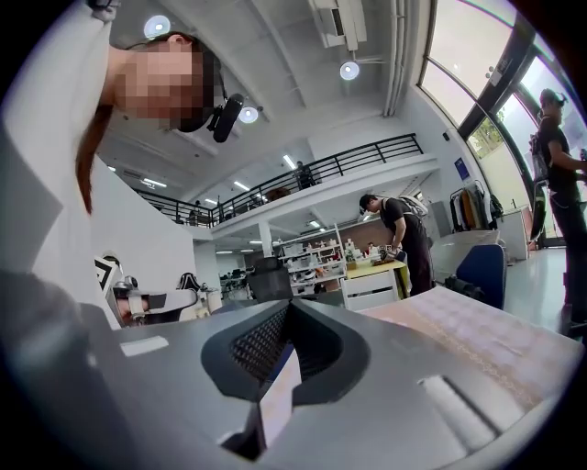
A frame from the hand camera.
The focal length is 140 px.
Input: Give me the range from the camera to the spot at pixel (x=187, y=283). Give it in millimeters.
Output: Approximately 2112 millimeters.
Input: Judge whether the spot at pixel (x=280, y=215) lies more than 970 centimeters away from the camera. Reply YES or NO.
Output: NO.
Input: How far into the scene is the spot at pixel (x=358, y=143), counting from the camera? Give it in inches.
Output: Approximately 141.0 inches.
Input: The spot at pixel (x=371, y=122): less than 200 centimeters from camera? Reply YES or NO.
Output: NO.
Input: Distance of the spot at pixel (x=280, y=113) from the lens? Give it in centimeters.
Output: Approximately 420.5 centimeters.
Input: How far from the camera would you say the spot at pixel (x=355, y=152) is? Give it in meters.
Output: Approximately 3.585 meters.
